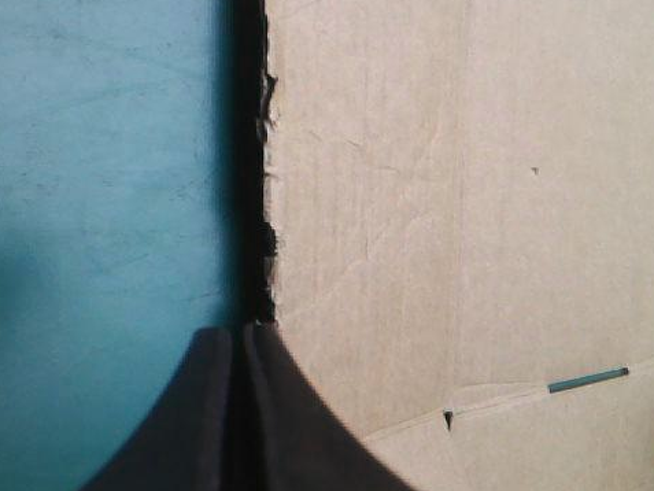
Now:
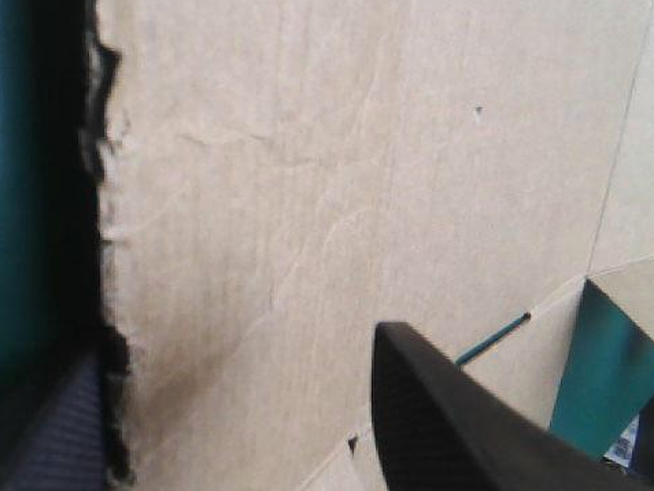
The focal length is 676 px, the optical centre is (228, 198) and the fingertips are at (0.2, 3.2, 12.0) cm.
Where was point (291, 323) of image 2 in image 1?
[382, 275]
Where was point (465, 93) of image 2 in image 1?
[520, 156]
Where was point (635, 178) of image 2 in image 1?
out of view
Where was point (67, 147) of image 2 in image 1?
[250, 128]
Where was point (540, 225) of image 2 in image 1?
[621, 284]
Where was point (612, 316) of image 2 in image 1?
out of view
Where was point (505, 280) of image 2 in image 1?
[590, 324]
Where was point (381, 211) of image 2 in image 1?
[455, 226]
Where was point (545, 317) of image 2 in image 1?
[646, 379]
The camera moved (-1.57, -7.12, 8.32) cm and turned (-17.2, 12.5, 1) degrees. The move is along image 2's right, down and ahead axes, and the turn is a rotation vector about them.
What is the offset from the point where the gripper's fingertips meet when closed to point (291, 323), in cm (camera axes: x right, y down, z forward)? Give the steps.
Match in image 1: (382, 275)
Lens distortion: small
With the camera's turn undone = (382, 275) rotated by (17.2, -12.5, -1) degrees = (231, 69)
Disparity in y = 69 - 323 = -254 px
Pixels from centre = 69 - 198 = -129 px
Depth = (focal length · move down - pixels from centre · move ahead) / disparity = (676 · (-7.12) - (-129) · 8.32) / (-254) = (-4813.12 - (-1073.28)) / (-254) = -3739.84 / (-254) = 14.7 cm
Right of the camera = (x - centre x) · depth / focal length = (291 - 228) · 14.7 / 676 = 1.4 cm
Down from the camera = (y - centre y) · depth / focal length = (323 - 198) · 14.7 / 676 = 2.7 cm
Offset = (right, down, depth) - fingertips = (1.4, 2.7, 14.7) - (0.2, 3.2, 12.0) = (1.2, -0.5, 2.7) cm
Between the fingers? no
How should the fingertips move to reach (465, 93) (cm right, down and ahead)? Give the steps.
Match in image 1: (520, 156)
Lens distortion: small
With the camera's turn undone = (520, 156) rotated by (17.2, -12.5, -1) degrees = (367, -52)
Disparity in y = -52 - 93 = -145 px
Pixels from centre = -52 - 198 = -250 px
Depth = (focal length · move down - pixels from centre · move ahead) / disparity = (676 · (-7.12) - (-250) · 8.32) / (-145) = (-4813.12 - (-2080)) / (-145) = -2733.12 / (-145) = 18.8 cm
Right of the camera = (x - centre x) · depth / focal length = (465 - 228) · 18.8 / 676 = 6.6 cm
Down from the camera = (y - centre y) · depth / focal length = (93 - 198) · 18.8 / 676 = -2.9 cm
Offset = (right, down, depth) - fingertips = (6.6, -2.9, 18.8) - (0.2, 3.2, 12.0) = (6.4, -6.1, 6.8) cm
Between the fingers? no
